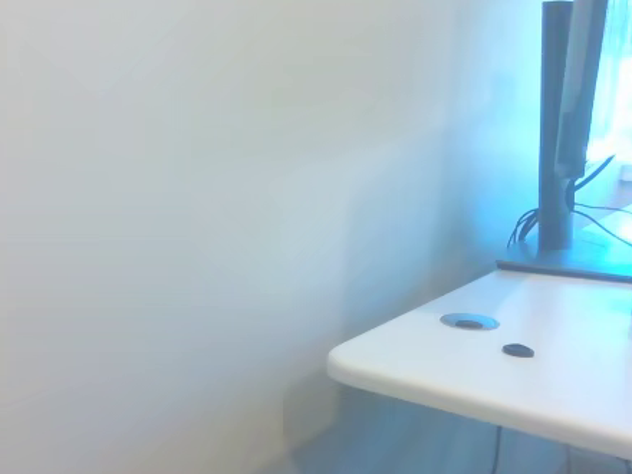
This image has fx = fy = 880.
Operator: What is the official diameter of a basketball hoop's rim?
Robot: 18 inches (about 46 cm)
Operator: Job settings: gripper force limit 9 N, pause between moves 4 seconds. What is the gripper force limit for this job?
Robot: 9 N
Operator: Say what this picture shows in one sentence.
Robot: A white desk with a monitor on a dark stand sits beside a plain pale wall.
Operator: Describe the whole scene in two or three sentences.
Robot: A plain pale wall fills most of the left and middle of the view. On the right is a white desk with a rounded corner, holding a monitor on a dark stand with black cables behind it. Bright, bluish light comes from the upper right, and two small round items or fittings are on the desktop.
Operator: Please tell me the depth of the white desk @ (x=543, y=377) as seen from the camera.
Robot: 33.7 inches
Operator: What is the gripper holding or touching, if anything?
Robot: Nothing visible
